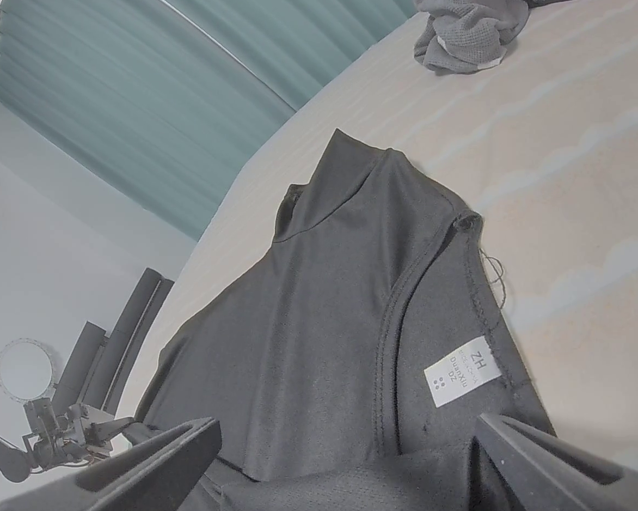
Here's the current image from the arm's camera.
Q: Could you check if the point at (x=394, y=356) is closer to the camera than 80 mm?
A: no
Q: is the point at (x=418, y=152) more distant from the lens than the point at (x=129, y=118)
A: no
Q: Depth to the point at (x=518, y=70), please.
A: 203 mm
